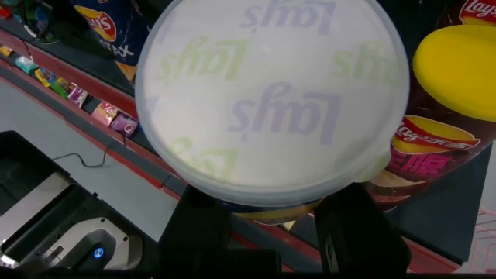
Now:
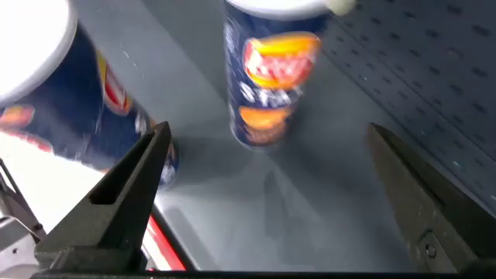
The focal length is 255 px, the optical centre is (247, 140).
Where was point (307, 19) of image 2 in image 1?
moved
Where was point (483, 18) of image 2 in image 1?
out of view
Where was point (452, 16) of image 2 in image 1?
out of view
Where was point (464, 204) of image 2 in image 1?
on the gripper
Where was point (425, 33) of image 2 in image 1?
out of view
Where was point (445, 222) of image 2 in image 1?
on the gripper
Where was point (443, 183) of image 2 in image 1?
on the gripper
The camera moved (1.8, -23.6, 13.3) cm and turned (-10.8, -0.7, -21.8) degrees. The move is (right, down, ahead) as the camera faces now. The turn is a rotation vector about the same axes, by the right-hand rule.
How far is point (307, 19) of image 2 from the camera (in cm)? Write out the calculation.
In image 1: it moved, so can't triangulate
Depth ~ 11.6 cm
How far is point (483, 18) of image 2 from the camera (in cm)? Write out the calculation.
In image 1: out of view, so can't triangulate
Depth ~ 19.8 cm
